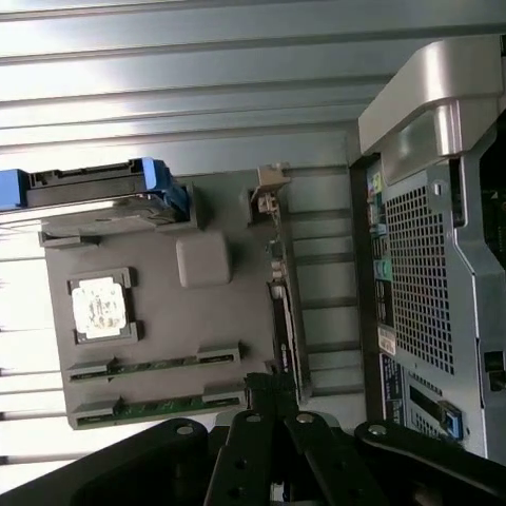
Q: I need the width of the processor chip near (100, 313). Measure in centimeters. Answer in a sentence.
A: The real-world width of the processor chip near (100, 313) is close to 4.5 cm.
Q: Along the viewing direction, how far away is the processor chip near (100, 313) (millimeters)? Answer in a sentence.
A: The range from the camera to the processor chip near (100, 313) is 348 mm.
